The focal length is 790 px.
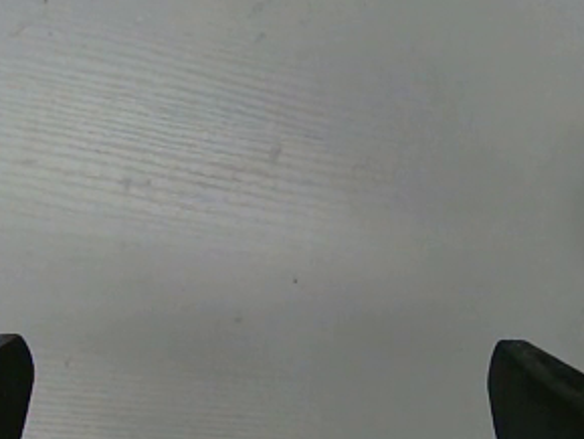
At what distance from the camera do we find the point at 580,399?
0.353 ft

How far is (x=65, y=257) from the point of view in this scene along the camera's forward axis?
1.087 feet

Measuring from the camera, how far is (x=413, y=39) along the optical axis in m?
0.355

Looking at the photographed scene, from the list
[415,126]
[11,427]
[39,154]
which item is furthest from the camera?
[415,126]

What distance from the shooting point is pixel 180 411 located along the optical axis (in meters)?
0.339

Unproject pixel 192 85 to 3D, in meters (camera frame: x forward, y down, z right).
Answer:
(0.340, -0.056, -0.042)

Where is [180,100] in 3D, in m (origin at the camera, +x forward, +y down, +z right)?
(0.339, -0.050, -0.047)

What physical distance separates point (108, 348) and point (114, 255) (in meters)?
0.040

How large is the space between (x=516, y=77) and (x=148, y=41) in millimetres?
165

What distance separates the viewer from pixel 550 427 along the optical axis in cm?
11.5

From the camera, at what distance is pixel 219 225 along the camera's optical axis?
342mm

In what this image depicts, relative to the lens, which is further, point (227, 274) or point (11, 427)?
point (227, 274)

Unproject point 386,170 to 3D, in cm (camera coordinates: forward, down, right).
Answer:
(35.3, -2.1, 4.2)

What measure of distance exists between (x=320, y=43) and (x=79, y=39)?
4.01 inches

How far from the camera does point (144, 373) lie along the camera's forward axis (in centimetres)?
33.7

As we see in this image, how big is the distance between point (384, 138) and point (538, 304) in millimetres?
106

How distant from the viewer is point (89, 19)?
0.333 m

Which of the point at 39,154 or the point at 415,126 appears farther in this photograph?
the point at 415,126

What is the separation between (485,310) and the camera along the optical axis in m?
0.361

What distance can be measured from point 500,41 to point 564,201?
79 mm

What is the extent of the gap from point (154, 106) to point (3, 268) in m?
0.093

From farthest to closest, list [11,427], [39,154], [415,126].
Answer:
[415,126] → [39,154] → [11,427]

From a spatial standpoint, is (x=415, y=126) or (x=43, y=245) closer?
(x=43, y=245)
